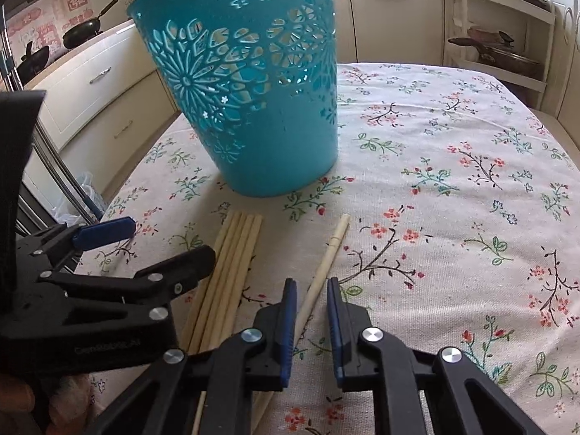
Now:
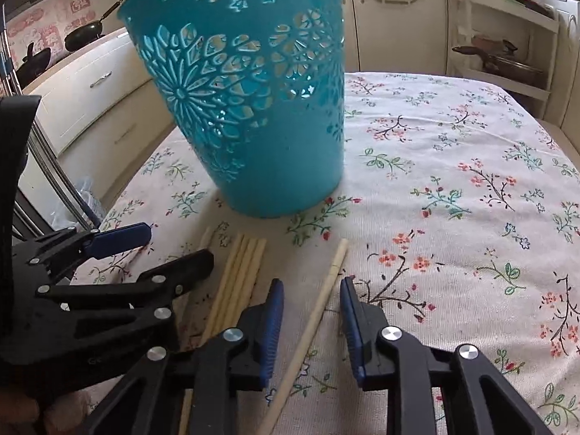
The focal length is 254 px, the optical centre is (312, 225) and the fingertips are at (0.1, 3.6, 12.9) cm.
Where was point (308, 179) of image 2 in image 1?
[303, 160]
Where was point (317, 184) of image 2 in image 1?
[312, 165]
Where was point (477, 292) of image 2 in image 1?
[465, 262]
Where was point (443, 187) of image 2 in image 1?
[433, 167]
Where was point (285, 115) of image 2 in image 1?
[281, 99]
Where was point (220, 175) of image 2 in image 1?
[222, 157]
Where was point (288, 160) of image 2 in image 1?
[285, 141]
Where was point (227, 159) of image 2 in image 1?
[228, 141]
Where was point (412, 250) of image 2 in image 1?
[402, 224]
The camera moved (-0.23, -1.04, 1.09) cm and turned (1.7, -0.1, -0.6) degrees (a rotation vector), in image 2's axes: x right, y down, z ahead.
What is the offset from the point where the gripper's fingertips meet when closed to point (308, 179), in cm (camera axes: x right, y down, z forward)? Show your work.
Match in image 1: (303, 160)
Lens distortion: too large to triangulate
Depth ≈ 15.4 cm
Right of the camera = (x − centre x) × depth / focal length = (308 − 312) × 15.4 / 254 = -0.2 cm
Down from the camera = (y − centre y) × depth / focal length = (179 − 225) × 15.4 / 254 = -2.8 cm
From the fingertips = (right, down, depth) − fingertips = (-0.2, -2.8, 15.4) − (0.1, 3.6, 12.9) = (-0.3, -6.4, 2.5) cm
Is that point where the fingertips would close? no
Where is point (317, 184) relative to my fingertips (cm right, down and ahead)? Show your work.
Match in image 1: (312, 165)
Lens distortion: too large to triangulate
Depth ≈ 16.2 cm
Right of the camera = (x − centre x) × depth / focal length = (317 − 312) × 16.2 / 254 = 0.3 cm
Down from the camera = (y − centre y) × depth / focal length = (184 − 225) × 16.2 / 254 = -2.6 cm
From the fingertips = (right, down, depth) − fingertips = (0.3, -2.6, 16.2) − (0.1, 3.6, 12.9) = (0.2, -6.2, 3.3) cm
Is that point where the fingertips would close? no
